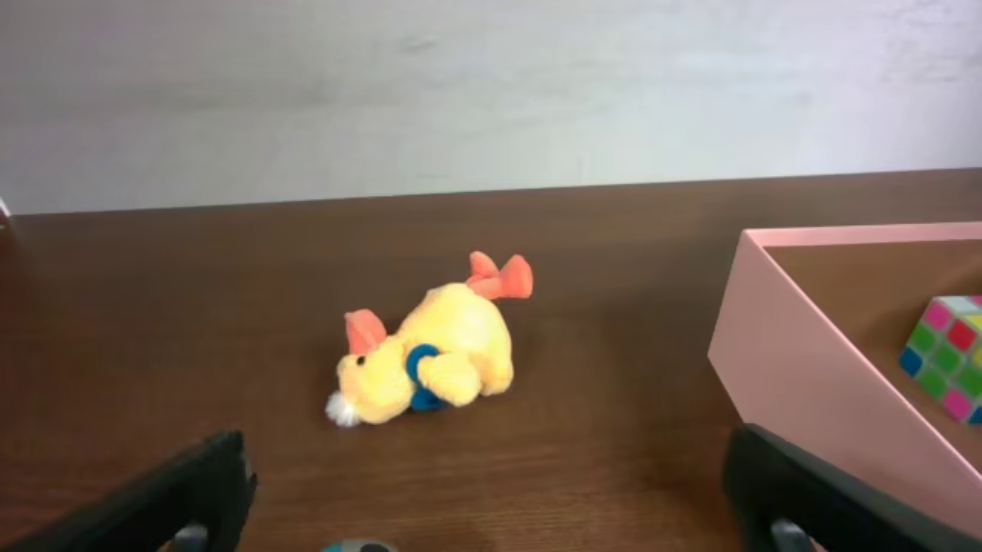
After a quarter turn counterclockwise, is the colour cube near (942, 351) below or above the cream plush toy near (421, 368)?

above

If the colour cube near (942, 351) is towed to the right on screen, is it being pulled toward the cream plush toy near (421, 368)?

no

